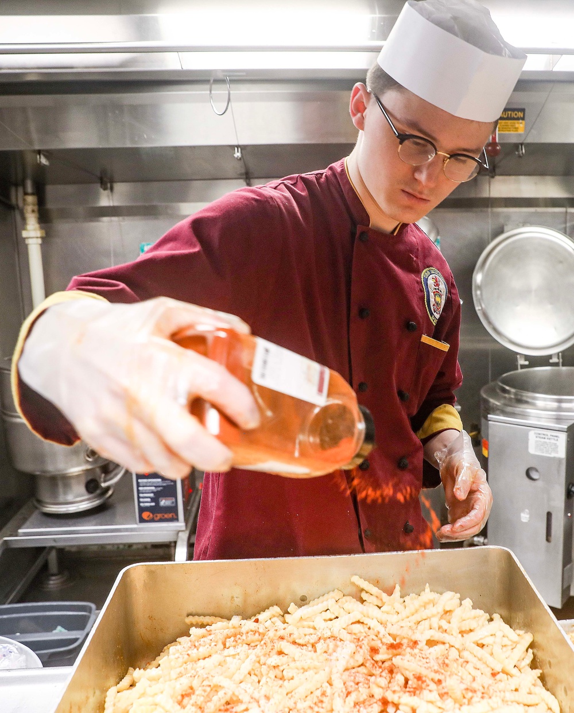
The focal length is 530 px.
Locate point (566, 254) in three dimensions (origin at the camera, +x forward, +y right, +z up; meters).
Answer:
(3.27, 1.72, 0.63)

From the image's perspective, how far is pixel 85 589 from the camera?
129 inches

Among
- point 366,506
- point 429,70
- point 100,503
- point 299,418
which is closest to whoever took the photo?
point 299,418

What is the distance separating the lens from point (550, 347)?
10.8ft

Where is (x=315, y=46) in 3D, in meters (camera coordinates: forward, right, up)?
(1.87, 0.10, 1.09)

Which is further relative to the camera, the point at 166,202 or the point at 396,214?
the point at 166,202

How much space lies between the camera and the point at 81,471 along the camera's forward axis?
2.86m

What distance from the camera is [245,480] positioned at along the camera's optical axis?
1.35 m

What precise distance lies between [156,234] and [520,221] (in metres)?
2.37

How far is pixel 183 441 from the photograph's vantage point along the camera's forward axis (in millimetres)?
537

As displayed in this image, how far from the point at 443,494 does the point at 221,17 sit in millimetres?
2763

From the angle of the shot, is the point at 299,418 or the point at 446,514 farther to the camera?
the point at 446,514

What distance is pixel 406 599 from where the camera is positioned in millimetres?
1272

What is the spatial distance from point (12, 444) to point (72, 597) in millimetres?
1081

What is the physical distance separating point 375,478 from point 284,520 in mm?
266

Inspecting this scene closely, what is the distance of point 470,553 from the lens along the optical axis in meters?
1.30

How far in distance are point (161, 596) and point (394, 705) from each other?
560 mm

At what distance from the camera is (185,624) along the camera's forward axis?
1.26 metres

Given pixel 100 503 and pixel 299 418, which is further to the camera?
pixel 100 503

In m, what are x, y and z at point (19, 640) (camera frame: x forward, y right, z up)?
(2.27, -1.14, -1.21)

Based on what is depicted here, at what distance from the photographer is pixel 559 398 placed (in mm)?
2760

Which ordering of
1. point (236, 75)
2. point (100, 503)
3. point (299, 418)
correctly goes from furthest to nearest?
point (100, 503), point (236, 75), point (299, 418)

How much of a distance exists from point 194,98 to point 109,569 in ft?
9.42
